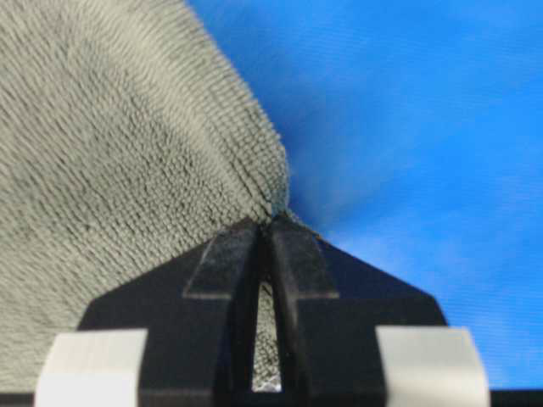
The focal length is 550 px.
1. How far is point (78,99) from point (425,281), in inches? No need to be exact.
My estimate is 5 in.
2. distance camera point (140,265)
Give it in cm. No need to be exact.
17 cm, roughly.
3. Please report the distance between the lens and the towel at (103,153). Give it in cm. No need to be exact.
Estimated at 17 cm.
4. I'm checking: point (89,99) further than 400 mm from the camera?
No
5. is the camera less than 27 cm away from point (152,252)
Yes
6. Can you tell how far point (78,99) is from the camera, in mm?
Maybe 166 mm.
